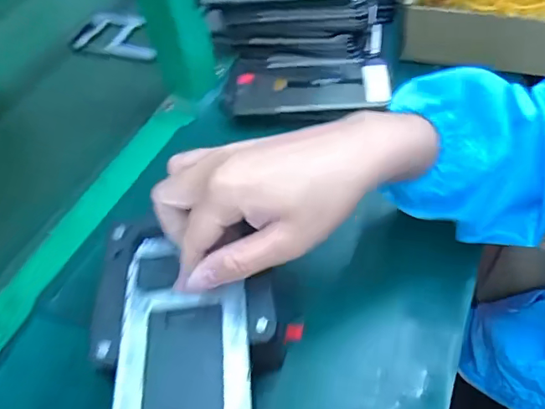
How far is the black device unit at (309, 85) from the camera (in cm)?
49.7
